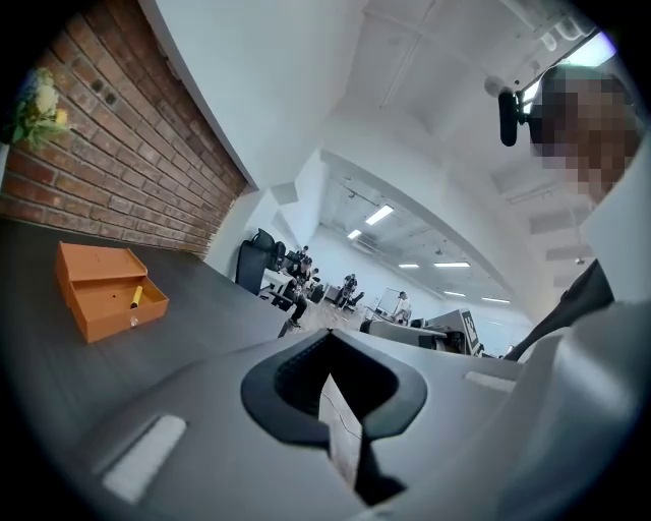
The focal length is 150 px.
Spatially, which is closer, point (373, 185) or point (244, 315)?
point (244, 315)

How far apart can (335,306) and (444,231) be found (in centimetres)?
397.7

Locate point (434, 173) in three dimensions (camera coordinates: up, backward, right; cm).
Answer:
(98.9, -145.2, 125.7)

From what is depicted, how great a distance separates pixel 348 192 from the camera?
11.907ft

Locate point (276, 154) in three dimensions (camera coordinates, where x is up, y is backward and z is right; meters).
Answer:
(0.796, -1.014, -0.397)

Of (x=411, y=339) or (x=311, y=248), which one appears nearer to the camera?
(x=411, y=339)

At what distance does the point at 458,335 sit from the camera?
140 mm

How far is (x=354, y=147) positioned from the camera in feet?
4.481

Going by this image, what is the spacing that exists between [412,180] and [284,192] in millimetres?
1324

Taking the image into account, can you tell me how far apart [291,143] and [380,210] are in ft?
8.676

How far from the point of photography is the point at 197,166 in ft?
1.977

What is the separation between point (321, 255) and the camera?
16.217 ft

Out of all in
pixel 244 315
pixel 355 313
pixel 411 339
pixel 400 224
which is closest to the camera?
pixel 411 339

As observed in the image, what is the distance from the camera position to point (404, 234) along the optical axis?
415.5cm

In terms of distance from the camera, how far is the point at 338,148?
1349 millimetres

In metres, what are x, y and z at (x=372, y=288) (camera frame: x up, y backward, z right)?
(-1.043, -4.958, 1.506)

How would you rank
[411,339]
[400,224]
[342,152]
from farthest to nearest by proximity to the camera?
[400,224] → [342,152] → [411,339]

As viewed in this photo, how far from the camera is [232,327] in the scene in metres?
0.470

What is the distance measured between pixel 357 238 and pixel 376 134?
373.8 centimetres

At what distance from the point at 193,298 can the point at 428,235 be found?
4.447 meters

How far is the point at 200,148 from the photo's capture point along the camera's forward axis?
550mm

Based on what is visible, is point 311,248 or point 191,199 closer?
point 191,199

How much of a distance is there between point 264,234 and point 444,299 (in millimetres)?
6362
